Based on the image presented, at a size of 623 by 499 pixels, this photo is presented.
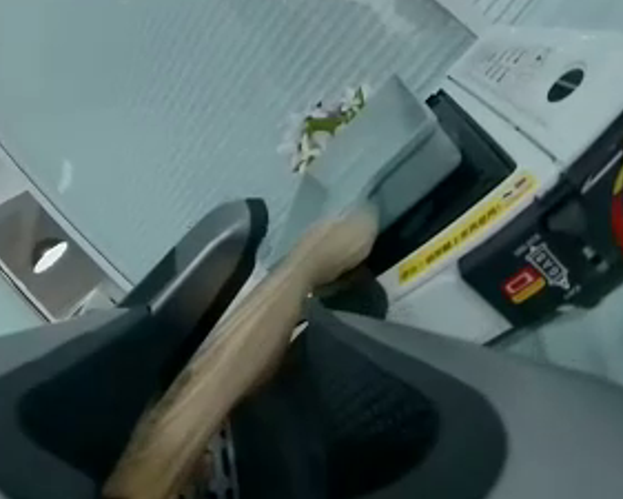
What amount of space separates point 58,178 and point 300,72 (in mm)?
827

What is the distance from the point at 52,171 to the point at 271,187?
73.4 centimetres

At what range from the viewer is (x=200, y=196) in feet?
2.446

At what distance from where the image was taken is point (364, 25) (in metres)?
0.474

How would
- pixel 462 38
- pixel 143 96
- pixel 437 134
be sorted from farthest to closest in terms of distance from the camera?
pixel 143 96
pixel 462 38
pixel 437 134

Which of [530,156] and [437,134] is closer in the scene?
[530,156]

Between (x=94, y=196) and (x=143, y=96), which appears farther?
(x=94, y=196)

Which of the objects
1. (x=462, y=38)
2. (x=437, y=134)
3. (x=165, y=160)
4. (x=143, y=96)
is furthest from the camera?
(x=165, y=160)

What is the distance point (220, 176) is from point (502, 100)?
0.605 metres

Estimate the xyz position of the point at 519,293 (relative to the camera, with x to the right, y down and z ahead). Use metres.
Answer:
(0.096, 0.024, 0.156)

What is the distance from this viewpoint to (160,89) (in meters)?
0.602

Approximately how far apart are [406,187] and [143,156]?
0.707 m

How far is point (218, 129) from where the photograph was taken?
2.087 feet

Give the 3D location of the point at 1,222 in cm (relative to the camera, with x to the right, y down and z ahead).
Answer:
(-207.6, -3.4, 168.7)

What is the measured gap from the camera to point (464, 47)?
469 mm

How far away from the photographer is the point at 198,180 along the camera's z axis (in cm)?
72.1

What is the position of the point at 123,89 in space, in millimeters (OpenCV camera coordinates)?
(-426, -351, 616)

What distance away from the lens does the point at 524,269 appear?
14.8cm

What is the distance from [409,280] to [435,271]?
0.046 feet

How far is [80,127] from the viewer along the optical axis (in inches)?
27.64

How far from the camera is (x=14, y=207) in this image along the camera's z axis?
176.8 centimetres

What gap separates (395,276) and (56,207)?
3.736 ft

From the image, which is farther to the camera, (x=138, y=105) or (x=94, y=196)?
(x=94, y=196)
